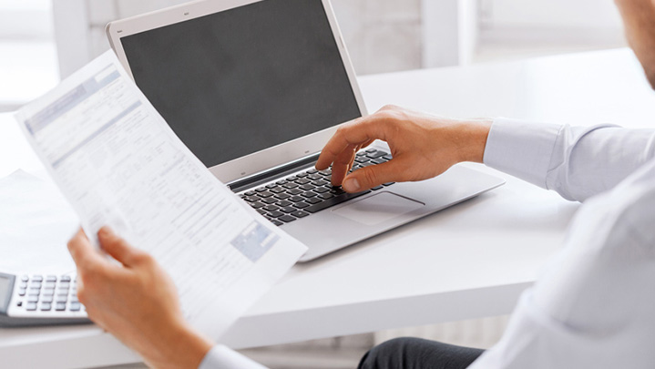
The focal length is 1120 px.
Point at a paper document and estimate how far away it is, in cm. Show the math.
Position in the image: (156, 193)
Endpoints: (52, 92), (260, 294)
Span in pixels = sqrt((260 - 52)**2 + (294 - 92)**2) = 290 px
Real span ~ 27.0 cm
Depth = focal length * real span / span in pixels = 1120 * 27.0 / 290 = 104.3 cm
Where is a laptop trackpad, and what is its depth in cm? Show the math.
Position in the image: (378, 209)
Endpoints: (333, 212), (424, 204)
Span in pixels = sqrt((424 - 333)**2 + (212 - 204)**2) = 91 px
Real span ~ 9.9 cm
Depth = focal length * real span / span in pixels = 1120 * 9.9 / 91 = 121.8 cm
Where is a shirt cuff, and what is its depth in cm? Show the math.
Position in the image: (521, 148)
Endpoints: (486, 140), (551, 155)
Span in pixels = sqrt((551 - 486)**2 + (155 - 140)**2) = 67 px
Real span ~ 7.4 cm
Depth = focal length * real span / span in pixels = 1120 * 7.4 / 67 = 123.7 cm
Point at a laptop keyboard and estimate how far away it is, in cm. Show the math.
Position in the image: (308, 192)
Endpoints: (255, 209), (390, 158)
Span in pixels = sqrt((390 - 255)**2 + (209 - 158)**2) = 144 px
Real span ~ 16.1 cm
Depth = focal length * real span / span in pixels = 1120 * 16.1 / 144 = 125.2 cm
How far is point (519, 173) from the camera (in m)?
1.247
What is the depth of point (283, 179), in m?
1.295
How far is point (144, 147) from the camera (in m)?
1.067
